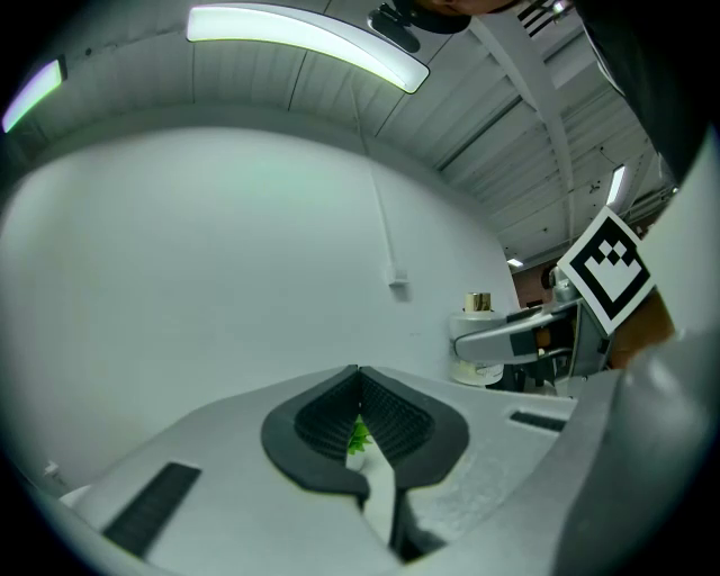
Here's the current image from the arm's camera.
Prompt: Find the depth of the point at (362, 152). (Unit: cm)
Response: Approximately 105.8 centimeters.

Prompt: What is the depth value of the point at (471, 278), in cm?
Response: I'd estimate 117.5 centimeters.

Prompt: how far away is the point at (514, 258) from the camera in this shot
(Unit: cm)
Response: Looks like 347.2 centimeters.

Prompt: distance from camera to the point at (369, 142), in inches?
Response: Looks like 46.1 inches.

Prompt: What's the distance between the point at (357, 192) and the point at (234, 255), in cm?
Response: Straight line: 69.2 centimeters.

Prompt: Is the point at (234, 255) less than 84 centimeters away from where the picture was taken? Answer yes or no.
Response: yes

